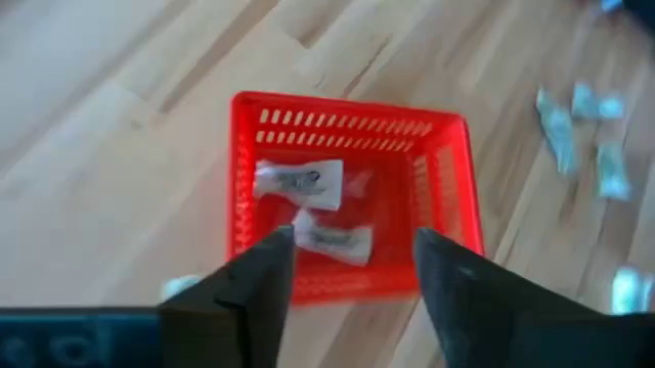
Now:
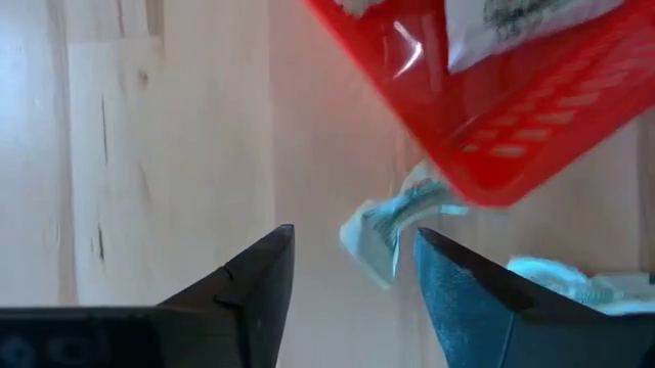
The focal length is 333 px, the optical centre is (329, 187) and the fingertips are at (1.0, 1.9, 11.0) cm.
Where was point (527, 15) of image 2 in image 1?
[323, 242]
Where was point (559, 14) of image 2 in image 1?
[336, 251]
